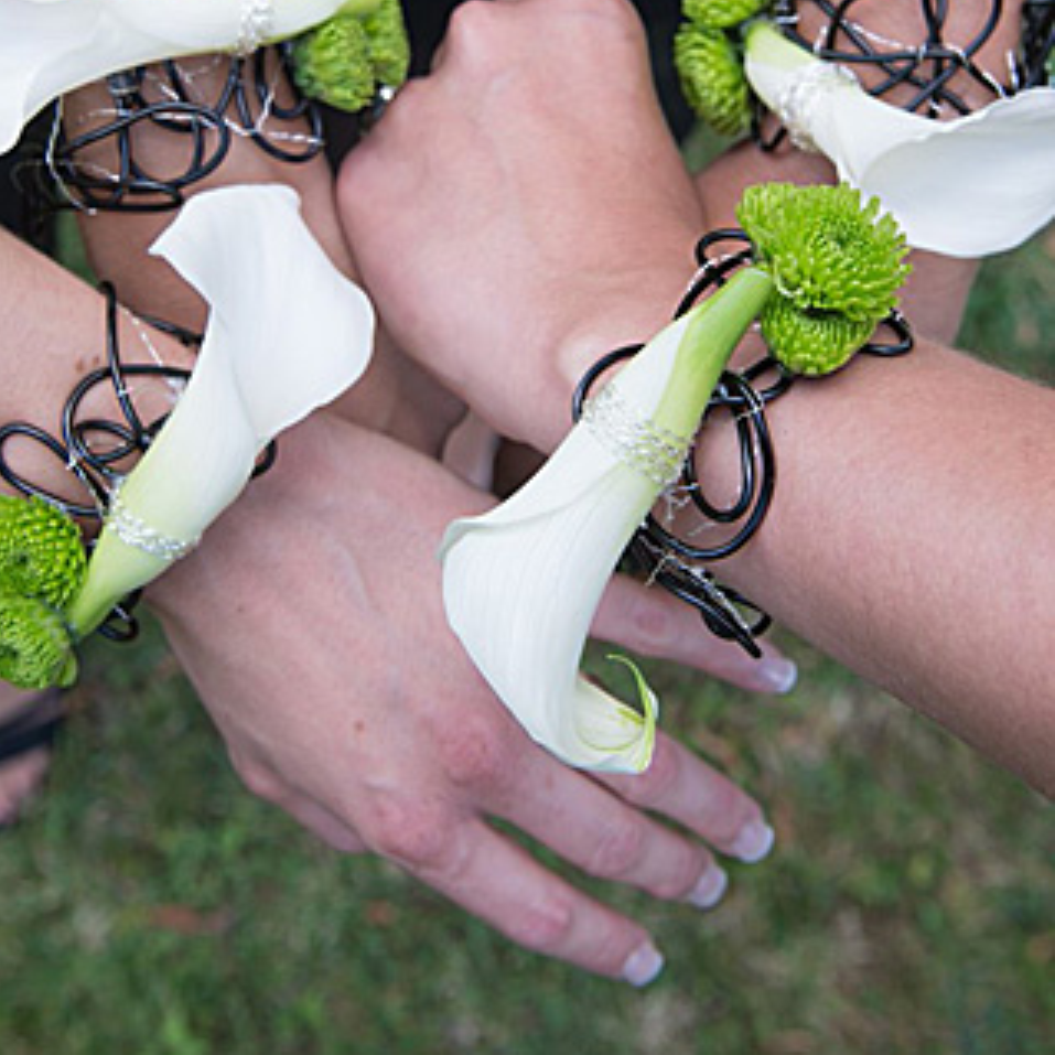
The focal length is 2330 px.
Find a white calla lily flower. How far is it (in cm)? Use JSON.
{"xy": [587, 534], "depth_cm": 44.2}
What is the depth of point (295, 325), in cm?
48.7
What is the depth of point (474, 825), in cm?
54.7
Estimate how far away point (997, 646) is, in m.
0.426
